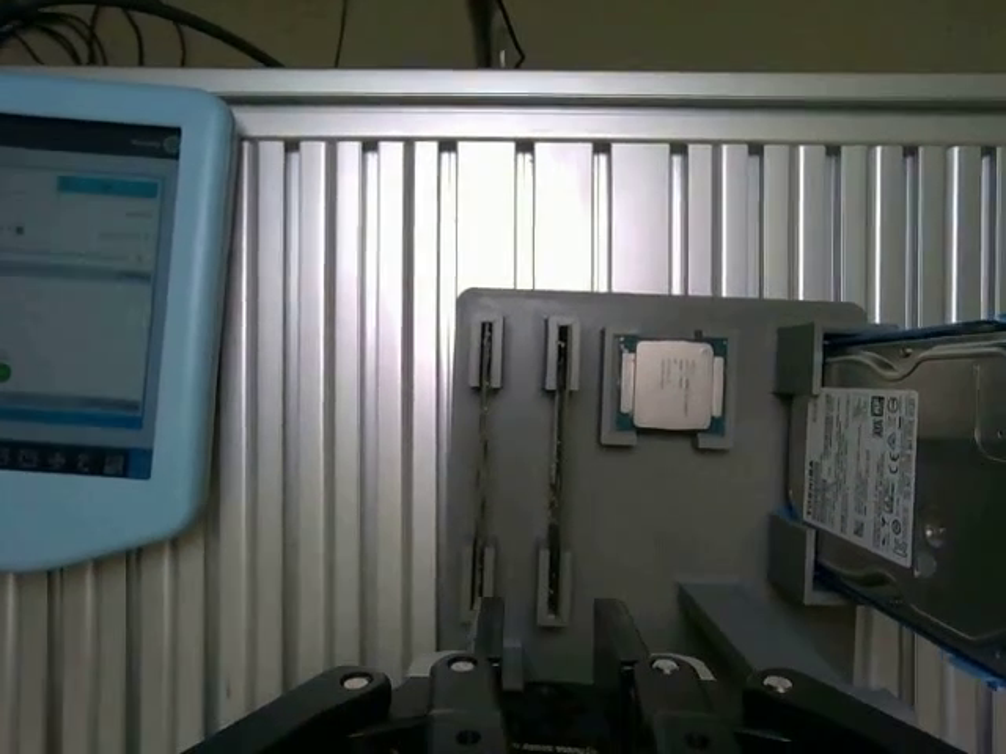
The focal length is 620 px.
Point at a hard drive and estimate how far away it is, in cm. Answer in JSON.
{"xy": [896, 473], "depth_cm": 22.0}
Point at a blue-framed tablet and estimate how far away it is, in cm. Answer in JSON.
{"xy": [79, 314], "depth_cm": 28.6}
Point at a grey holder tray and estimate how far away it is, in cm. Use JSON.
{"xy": [660, 520], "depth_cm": 30.9}
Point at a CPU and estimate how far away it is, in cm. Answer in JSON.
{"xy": [675, 385], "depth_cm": 29.6}
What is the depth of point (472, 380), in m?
0.289
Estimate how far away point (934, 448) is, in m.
0.202
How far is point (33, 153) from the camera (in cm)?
28.8
